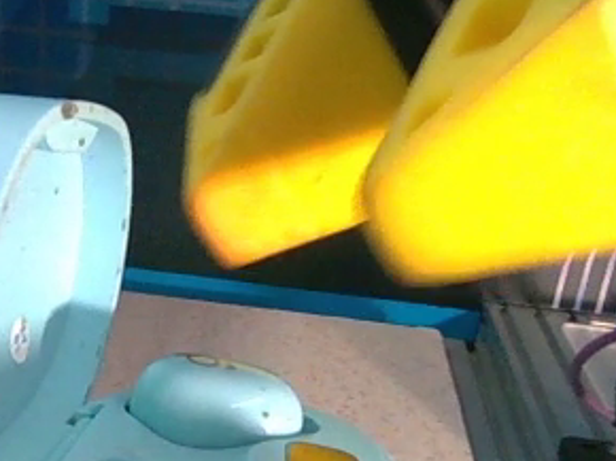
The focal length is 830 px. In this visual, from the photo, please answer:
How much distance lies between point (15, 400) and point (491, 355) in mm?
635

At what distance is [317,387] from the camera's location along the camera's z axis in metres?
0.58

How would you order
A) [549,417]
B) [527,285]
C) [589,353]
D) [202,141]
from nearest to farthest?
[202,141] < [549,417] < [589,353] < [527,285]

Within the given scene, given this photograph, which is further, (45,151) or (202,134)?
(202,134)

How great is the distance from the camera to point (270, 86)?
153 mm

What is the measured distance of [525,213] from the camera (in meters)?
0.10

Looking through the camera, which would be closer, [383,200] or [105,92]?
[383,200]

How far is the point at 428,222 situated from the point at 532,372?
22.52 inches

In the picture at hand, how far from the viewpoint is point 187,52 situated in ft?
2.25

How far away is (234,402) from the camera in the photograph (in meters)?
0.09

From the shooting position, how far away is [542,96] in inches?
3.76

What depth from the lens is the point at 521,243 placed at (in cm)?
10.3

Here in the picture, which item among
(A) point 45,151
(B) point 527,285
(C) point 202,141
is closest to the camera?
(A) point 45,151

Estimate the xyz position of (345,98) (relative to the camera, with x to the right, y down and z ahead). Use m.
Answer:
(0.007, -0.025, 0.162)

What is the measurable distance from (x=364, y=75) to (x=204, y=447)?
9.7 centimetres

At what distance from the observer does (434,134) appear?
0.10 m

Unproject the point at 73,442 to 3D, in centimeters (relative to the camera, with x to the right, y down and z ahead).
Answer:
(-2.4, 2.2, 8.2)

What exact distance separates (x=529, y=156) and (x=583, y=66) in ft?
0.04

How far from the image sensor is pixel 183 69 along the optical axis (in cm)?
69.1

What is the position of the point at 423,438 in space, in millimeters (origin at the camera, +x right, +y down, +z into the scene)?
(74, 135, 542)

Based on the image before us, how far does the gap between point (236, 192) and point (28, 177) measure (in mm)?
65

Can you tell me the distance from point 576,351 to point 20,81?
0.51m
